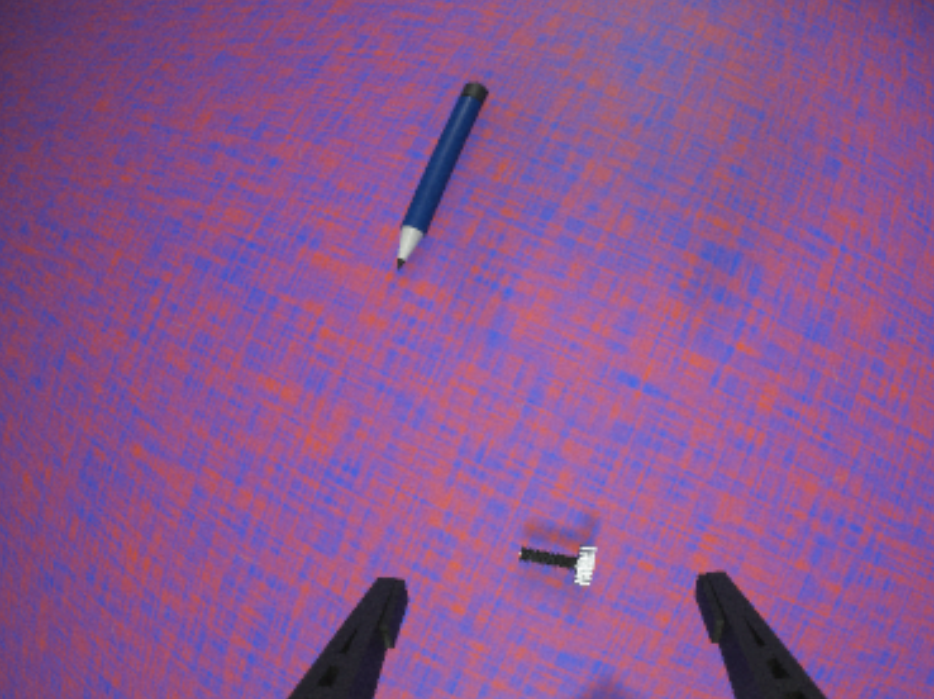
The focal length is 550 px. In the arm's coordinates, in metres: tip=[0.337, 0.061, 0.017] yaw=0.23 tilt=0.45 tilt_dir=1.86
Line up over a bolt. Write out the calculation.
Bolt: at (565, 560)
Where the gripper would land: (557, 542)
Gap right in the picture: about 0.003 m
Gap up in the picture: about -0.005 m
Picture right, in the arm's axes = (cos(yaw), sin(yaw)) = (cos(0.23), sin(0.23)) = (0.974, 0.228)
Picture up, in the arm's axes = (-sin(yaw), cos(yaw)) = (-0.228, 0.974)
Move = gap right * picture right + gap up * picture up = 0.003 * (0.974, 0.228) + (-0.005) * (-0.228, 0.974) = (0.004, -0.004) m
Goal = tip + move = (0.337, 0.061) + (0.004, -0.004) = (0.341, 0.057) m
Distance to move = sqrt(0.004^2 + (-0.004)^2) = 0.006 m
Already lined up (within 0.02 m)? 0.006 < 0.02, so yes
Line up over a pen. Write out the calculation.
Pen: at (439, 168)
Where the gripper would land: (557, 542)
Gap right in the picture: about -0.041 m
Gap up in the picture: about 0.140 m
Picture right, in the arm's axes = (cos(yaw), sin(yaw)) = (cos(0.23), sin(0.23)) = (0.974, 0.228)
Picture up, in the arm's axes = (-sin(yaw), cos(yaw)) = (-0.228, 0.974)
Move = gap right * picture right + gap up * picture up = -0.041 * (0.974, 0.228) + 0.140 * (-0.228, 0.974) = (-0.072, 0.127) m
Goal = tip + move = (0.337, 0.061) + (-0.072, 0.127) = (0.265, 0.188) m
Distance to move = sqrt((-0.072)^2 + 0.127^2) = 0.146 m
Already lined up (within 0.02 m)? 0.146 >= 0.02, so no
